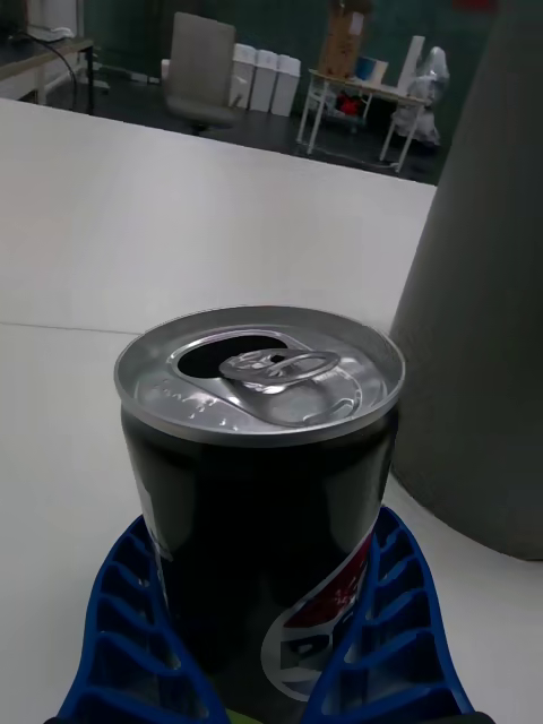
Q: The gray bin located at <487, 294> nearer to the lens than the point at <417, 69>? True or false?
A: true
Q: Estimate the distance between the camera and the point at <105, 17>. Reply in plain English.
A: The camera is 4.47 metres from the point at <105, 17>.
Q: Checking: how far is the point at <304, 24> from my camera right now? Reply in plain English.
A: Around 4.69 metres.
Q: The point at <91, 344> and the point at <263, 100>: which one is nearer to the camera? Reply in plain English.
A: It's the point at <91, 344>.
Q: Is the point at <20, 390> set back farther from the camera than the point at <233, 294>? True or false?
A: false
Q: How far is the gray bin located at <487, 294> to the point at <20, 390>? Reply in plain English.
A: Roughly 0.24 metres.
